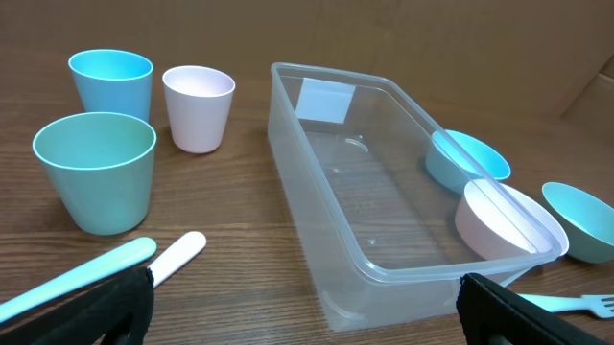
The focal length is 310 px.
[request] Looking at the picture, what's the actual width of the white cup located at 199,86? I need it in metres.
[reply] 0.063 metres
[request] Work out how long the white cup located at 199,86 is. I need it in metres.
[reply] 0.102 metres
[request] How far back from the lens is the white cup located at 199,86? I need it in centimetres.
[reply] 37.4 centimetres
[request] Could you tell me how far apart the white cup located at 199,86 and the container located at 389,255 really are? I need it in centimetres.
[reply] 29.2 centimetres
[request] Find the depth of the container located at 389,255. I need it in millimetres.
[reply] 326 millimetres
